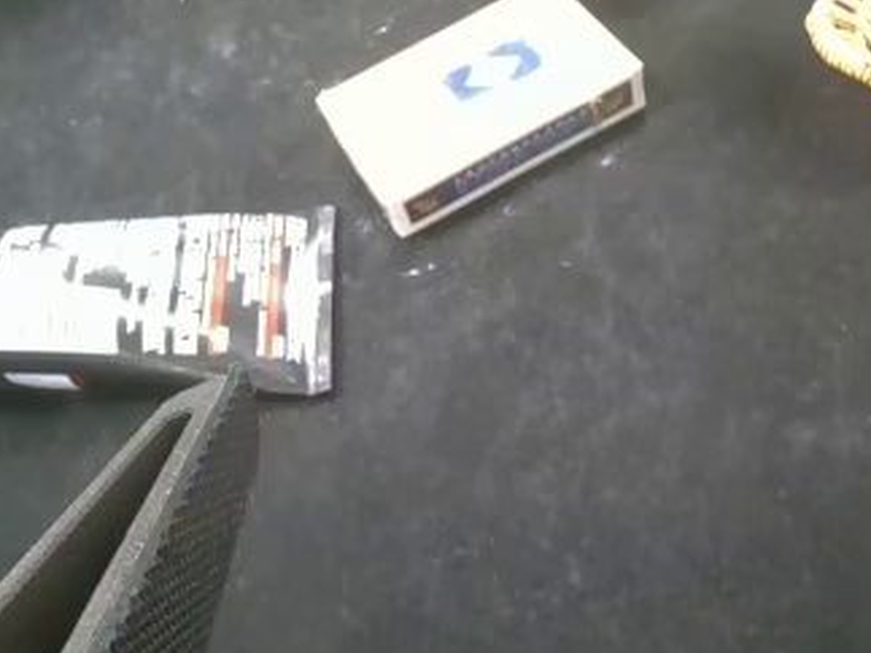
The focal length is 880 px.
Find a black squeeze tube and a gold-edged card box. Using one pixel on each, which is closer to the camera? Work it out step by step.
Black squeeze tube: at (111, 306), depth ≈ 26.1 cm
Gold-edged card box: at (478, 103), depth ≈ 28.9 cm
Comparison: 26.1 < 28.9
Closer to the camera: black squeeze tube
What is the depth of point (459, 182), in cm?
28.4
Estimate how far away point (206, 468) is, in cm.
10.5
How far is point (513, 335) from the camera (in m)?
0.265
